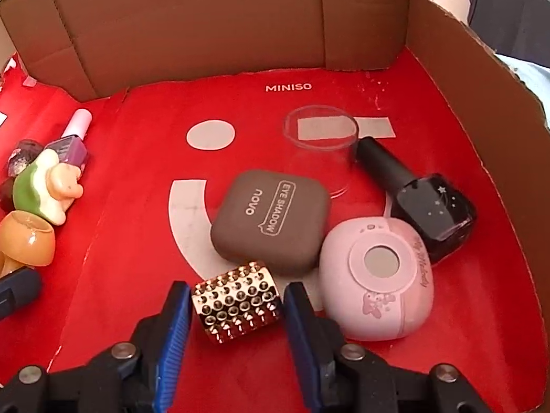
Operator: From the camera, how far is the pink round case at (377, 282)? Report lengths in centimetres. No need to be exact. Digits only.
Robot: 10
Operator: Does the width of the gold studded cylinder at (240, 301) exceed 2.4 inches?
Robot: No
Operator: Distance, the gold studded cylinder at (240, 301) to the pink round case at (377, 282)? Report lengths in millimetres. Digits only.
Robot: 49
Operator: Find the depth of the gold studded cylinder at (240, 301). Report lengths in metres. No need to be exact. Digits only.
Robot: 0.11
